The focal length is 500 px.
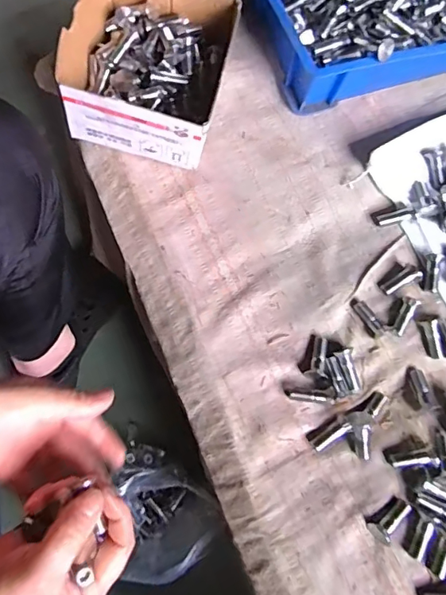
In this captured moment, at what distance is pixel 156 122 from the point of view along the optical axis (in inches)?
16.01

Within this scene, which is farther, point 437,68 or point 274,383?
point 437,68

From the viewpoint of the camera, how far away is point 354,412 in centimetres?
44.4

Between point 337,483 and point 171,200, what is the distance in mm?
280

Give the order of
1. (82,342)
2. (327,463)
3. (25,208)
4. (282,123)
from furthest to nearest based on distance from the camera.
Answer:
1. (82,342)
2. (282,123)
3. (327,463)
4. (25,208)

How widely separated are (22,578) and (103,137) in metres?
0.347

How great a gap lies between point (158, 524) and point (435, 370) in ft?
1.315

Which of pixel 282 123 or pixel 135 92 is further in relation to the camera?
pixel 282 123

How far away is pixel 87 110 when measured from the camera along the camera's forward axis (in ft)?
1.363

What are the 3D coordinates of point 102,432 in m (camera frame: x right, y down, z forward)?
(-0.094, 0.102, 0.397)

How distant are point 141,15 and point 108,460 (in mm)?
405

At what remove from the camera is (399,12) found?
1.516 feet

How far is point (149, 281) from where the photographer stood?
1.507 ft

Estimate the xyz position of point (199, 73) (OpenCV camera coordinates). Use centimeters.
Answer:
(-2.3, -22.2, 47.6)

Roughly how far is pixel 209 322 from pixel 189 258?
61mm

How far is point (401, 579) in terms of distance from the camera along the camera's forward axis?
428 millimetres

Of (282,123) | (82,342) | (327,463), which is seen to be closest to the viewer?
(327,463)

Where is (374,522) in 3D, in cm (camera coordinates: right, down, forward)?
(11.5, 17.1, 42.3)

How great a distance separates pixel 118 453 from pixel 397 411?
0.783 ft

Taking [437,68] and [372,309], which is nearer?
[372,309]

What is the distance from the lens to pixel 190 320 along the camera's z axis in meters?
0.441

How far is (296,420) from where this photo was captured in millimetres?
439

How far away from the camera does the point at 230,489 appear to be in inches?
17.04
